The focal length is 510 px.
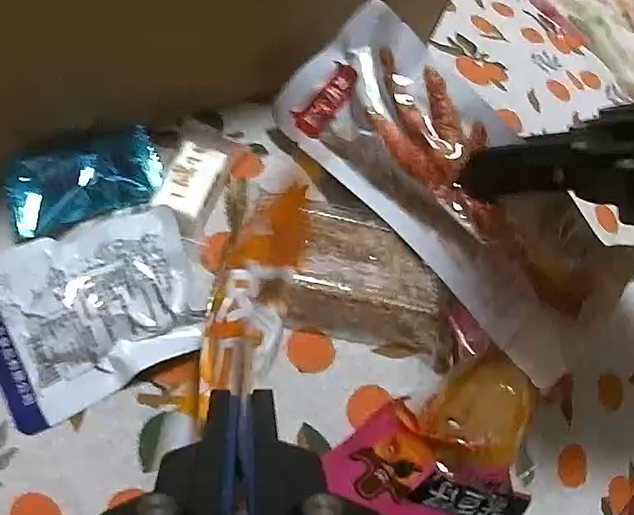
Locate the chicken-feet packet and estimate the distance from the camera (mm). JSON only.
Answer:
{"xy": [383, 118], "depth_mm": 212}

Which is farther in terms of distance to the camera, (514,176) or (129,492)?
(514,176)

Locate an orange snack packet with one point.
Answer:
[252,272]

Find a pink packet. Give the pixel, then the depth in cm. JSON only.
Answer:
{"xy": [428, 471], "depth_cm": 16.3}

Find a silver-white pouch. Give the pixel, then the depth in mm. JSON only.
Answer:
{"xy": [80, 308], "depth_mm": 164}

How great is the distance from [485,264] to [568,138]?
62mm

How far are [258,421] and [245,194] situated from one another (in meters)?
0.135

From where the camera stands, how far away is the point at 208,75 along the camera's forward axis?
0.218 metres

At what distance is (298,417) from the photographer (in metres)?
0.184

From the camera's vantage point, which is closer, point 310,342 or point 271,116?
point 310,342

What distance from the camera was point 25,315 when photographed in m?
0.163

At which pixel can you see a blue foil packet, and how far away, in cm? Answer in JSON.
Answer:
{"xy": [80, 181], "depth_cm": 19.4}

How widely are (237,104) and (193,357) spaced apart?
0.133 meters

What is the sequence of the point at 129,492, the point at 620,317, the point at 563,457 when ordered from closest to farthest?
the point at 129,492
the point at 563,457
the point at 620,317

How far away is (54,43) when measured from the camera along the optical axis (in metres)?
0.151

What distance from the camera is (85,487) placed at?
0.151 m

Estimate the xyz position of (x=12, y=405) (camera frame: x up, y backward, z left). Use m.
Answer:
(-0.054, -0.156, 0.110)

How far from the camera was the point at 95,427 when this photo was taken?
0.163m

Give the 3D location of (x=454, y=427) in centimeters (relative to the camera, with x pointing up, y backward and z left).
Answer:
(-5.7, -16.4, -4.8)

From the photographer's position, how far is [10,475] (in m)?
0.145

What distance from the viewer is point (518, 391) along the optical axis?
173mm

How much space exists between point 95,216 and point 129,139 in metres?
0.038

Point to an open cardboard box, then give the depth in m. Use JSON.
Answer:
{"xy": [129, 0], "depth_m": 0.155}
